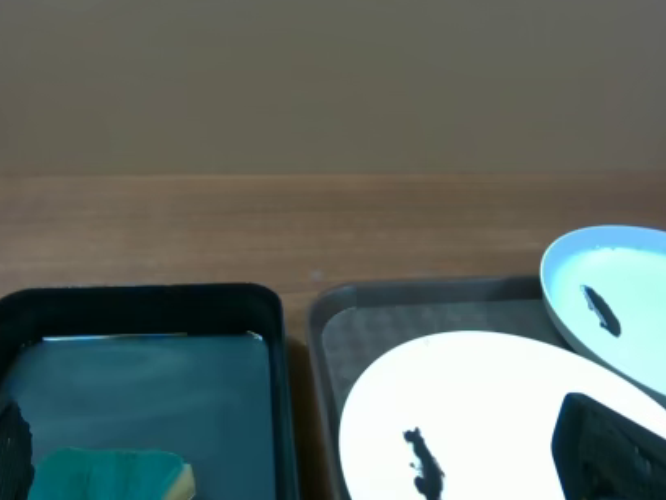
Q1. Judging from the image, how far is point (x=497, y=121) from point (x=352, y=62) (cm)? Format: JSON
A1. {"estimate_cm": 17.9}

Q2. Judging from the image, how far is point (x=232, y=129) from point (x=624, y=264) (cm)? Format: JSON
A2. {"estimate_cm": 39.5}

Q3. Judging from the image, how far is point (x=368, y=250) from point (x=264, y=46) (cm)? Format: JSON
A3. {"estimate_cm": 23.7}

